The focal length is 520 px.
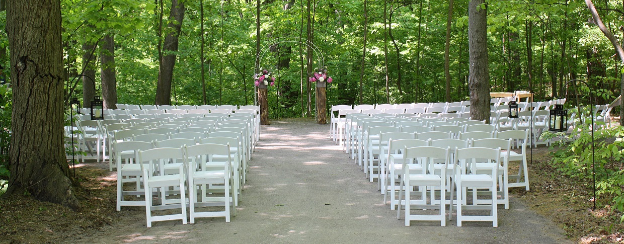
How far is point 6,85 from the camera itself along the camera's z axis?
723cm

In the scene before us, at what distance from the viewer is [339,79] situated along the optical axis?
77.0 ft

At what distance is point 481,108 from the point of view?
37.3ft

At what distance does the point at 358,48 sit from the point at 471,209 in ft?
53.8

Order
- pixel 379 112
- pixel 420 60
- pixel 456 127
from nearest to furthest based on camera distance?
pixel 456 127 < pixel 379 112 < pixel 420 60

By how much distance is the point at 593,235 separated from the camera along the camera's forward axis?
534 centimetres

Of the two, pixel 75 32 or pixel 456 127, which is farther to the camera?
pixel 75 32

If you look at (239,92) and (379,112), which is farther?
(239,92)

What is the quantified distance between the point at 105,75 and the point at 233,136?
11046 millimetres

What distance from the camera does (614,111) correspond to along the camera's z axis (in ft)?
65.2

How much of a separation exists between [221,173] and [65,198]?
76.6 inches

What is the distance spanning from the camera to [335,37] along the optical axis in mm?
23406

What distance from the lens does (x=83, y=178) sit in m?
8.29

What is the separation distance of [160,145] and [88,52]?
11172mm

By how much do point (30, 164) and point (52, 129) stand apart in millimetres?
490

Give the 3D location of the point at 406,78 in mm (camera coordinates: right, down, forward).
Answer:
(4353, -2020, 23844)

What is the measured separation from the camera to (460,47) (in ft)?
72.5

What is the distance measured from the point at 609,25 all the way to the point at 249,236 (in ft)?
30.0

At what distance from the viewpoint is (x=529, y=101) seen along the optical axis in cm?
2195

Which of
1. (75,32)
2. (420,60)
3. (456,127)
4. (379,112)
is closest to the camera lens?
(456,127)

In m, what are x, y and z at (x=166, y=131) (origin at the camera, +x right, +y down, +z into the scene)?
(-2.38, 0.16, 8.44)

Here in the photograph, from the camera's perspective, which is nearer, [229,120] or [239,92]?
[229,120]

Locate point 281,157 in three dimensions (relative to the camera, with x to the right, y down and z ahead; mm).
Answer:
(-627, 725, 10641)
